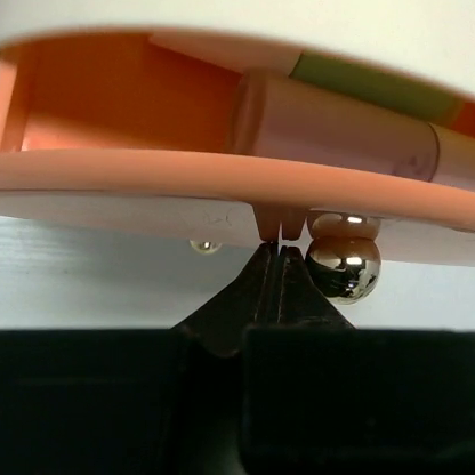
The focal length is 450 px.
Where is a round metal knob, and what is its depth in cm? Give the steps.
Location: (343, 266)
Opposite edges: (343, 239), (343, 303)
Apparent size = 303 - 239 = 64 px
Real size ≈ 1.9 cm
Depth = focal length × real size / apparent size = 450 × 1.9 / 64 = 13.4 cm
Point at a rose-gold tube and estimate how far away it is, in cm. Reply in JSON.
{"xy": [361, 137], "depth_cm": 13.4}
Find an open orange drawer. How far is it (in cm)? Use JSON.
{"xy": [111, 184], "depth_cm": 9.1}
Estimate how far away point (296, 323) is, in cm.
8.3
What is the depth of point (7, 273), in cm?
27.2
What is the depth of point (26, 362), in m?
0.033
